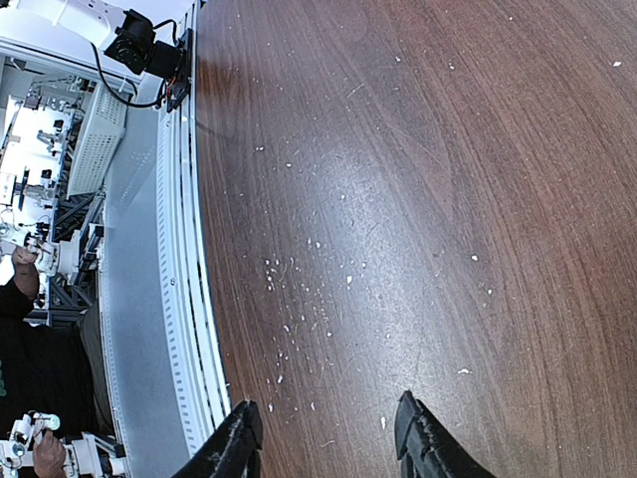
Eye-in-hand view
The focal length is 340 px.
Operator: What is the distance between the surface at <473, 16> and the surface at <559, 168>, measured point to point, in inches?
Robot: about 5.1 inches
Operator: For my depth test, please say which of the surface at <173, 182> and the surface at <401, 41> is the farther object.
Robot: the surface at <173, 182>
Operator: Find the real distance, not the image one, between the surface at <47, 176> and the surface at <401, 67>. In inches, please.
Robot: about 155.8 inches
Operator: Depth reading at the surface at <559, 168>, in inches?
Robot: about 6.0 inches
